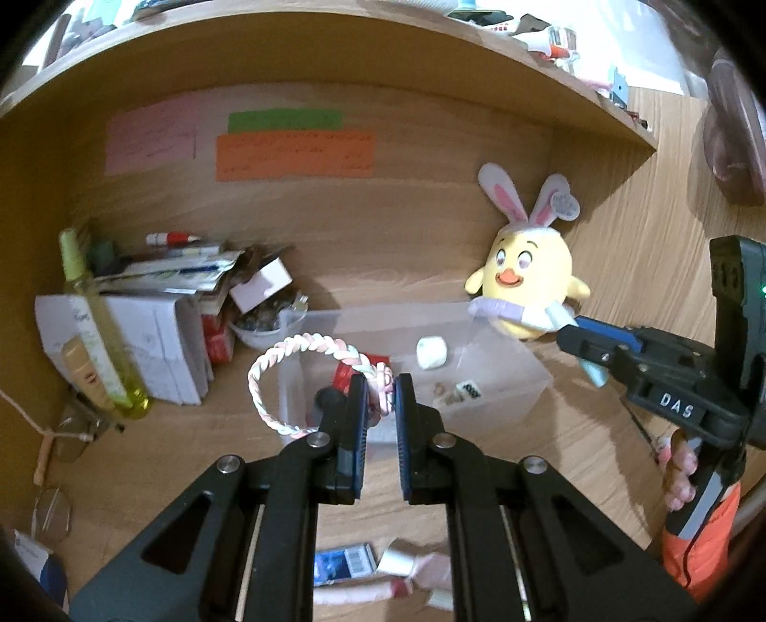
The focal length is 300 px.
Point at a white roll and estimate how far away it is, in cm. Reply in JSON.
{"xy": [431, 353], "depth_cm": 35.2}
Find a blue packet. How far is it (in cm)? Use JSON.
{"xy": [345, 562], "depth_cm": 16.0}
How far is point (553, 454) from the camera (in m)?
0.259
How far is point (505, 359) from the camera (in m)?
0.334
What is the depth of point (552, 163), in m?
0.418
